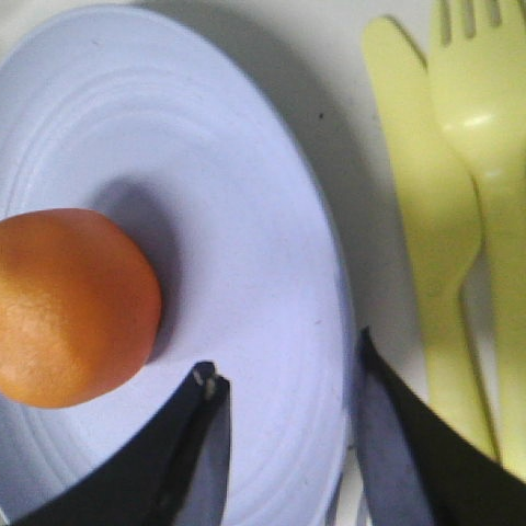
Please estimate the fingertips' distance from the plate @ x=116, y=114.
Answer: 5.8 inches.
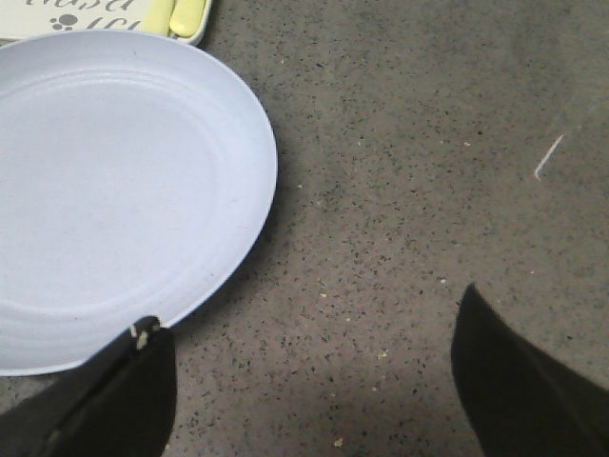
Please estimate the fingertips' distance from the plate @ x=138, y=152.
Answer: 8.8 inches.
